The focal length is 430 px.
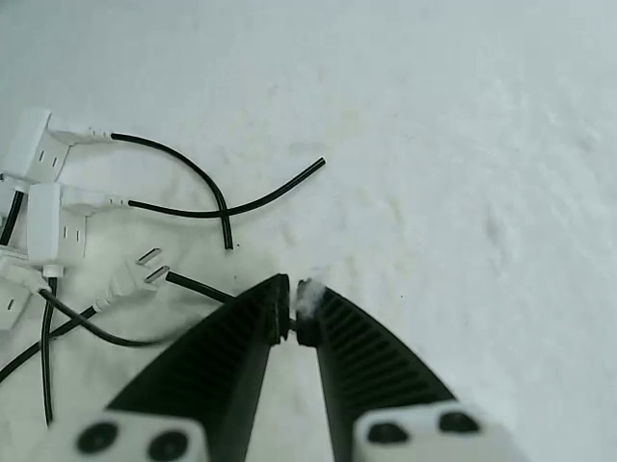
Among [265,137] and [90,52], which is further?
[90,52]

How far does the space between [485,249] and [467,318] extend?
3.3 centimetres

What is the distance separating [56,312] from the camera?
27.0 centimetres

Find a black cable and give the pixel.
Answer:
(201, 287)

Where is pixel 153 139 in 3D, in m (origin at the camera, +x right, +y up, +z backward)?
(-0.104, 0.059, -0.278)

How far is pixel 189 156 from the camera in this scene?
266mm

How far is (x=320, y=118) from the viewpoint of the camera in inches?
9.68

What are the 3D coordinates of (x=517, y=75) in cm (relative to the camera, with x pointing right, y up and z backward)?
(10.0, 7.8, -21.9)

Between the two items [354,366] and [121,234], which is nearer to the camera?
[354,366]

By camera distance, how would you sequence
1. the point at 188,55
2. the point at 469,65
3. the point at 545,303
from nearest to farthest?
the point at 545,303, the point at 469,65, the point at 188,55

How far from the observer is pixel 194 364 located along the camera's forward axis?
0.312 feet

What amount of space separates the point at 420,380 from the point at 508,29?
0.21 metres

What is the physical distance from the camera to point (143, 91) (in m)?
0.29

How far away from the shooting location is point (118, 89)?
29.7cm

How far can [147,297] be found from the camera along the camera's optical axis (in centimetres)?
25.3

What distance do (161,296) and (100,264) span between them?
50mm

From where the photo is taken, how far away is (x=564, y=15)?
0.22 m
